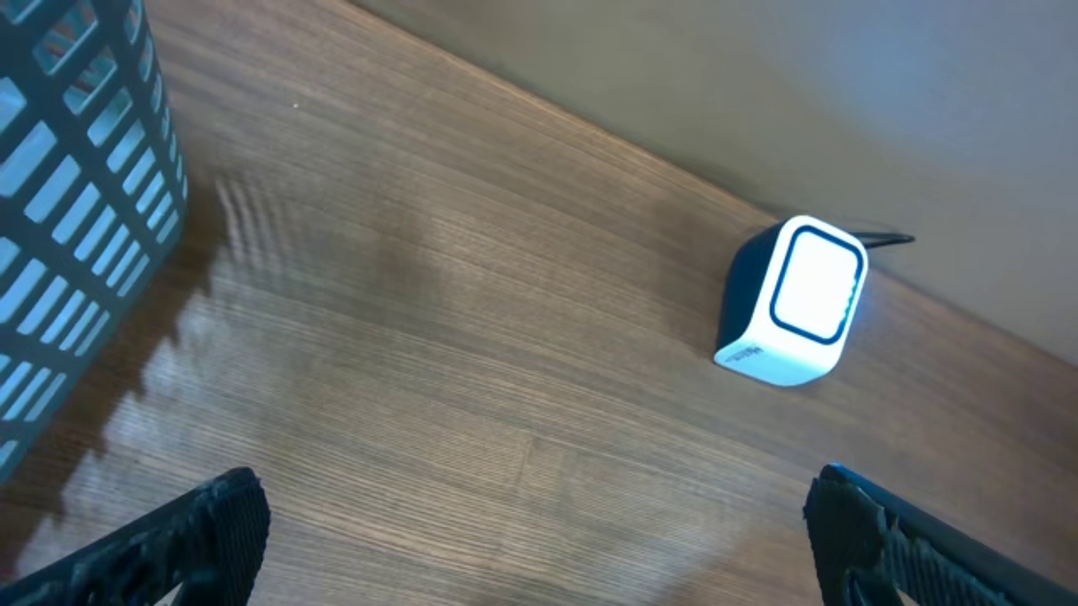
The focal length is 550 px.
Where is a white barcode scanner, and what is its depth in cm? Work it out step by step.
Position in the image: (799, 270)
Opposite edges: (763, 379), (816, 219)
Apparent span = sqrt((816 - 763)**2 + (379 - 219)**2) = 169 px
Real span ~ 13.8 cm
Depth = focal length * real span / apparent span = 550 * 13.8 / 169 = 44.9 cm
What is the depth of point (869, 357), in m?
0.531
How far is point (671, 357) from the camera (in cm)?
46.0
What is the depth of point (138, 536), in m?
0.069
